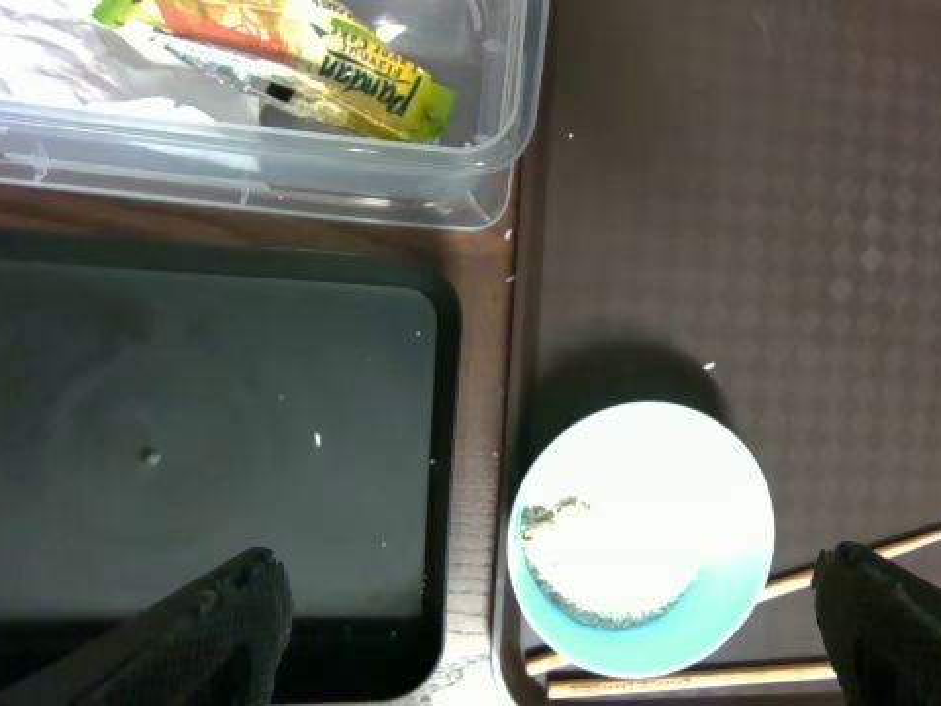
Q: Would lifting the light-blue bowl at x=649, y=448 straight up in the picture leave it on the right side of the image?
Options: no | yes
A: yes
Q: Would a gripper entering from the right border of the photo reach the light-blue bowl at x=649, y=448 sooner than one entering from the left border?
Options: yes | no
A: yes
